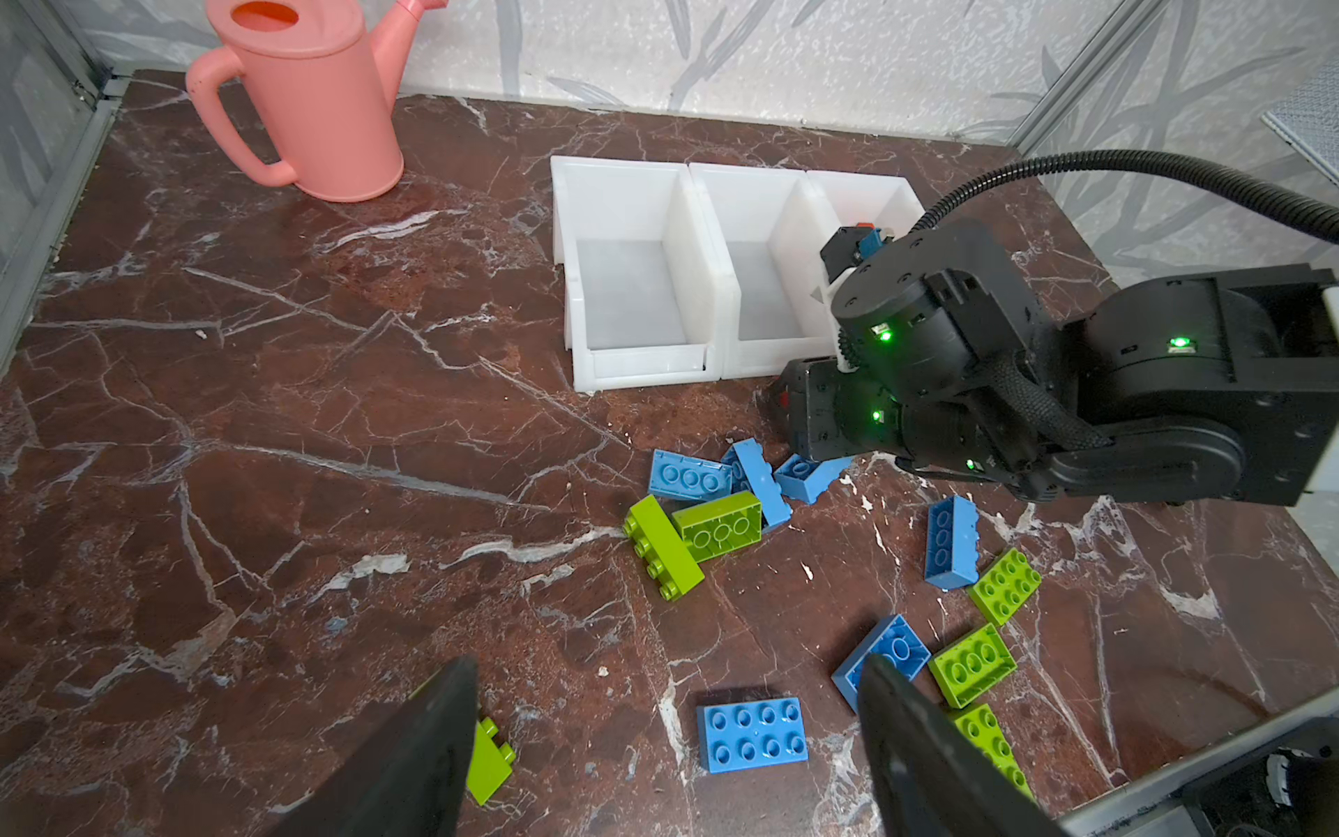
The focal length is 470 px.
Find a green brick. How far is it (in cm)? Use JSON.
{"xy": [973, 664], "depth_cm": 34.8}
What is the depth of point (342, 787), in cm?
6.3
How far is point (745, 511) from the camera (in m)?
0.344
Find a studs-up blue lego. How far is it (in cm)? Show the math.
Pixel: (750, 734)
Endpoints: (700, 741), (804, 729)
Size in the image = √((804 - 700)² + (741 - 729)²) = 105 px
Actual size ≈ 6.7 cm
Distance from the camera = focal length × actual size / size in the image = 470 × 6.7 / 105 = 30.0 cm
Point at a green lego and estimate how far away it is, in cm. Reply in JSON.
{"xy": [657, 545], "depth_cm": 31.3}
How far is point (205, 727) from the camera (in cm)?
24.9
